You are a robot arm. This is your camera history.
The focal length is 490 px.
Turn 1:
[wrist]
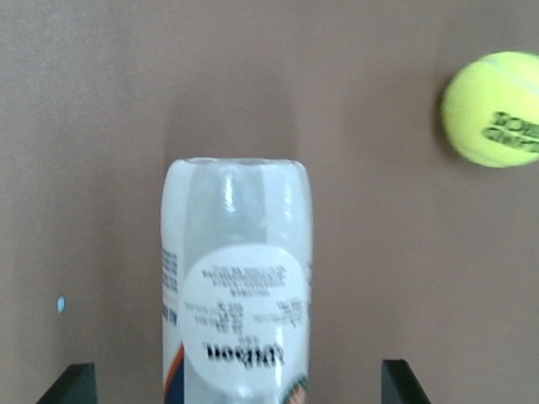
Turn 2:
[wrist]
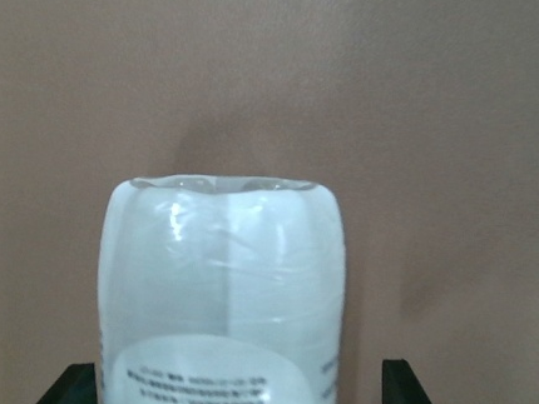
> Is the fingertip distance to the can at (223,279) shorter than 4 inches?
Yes
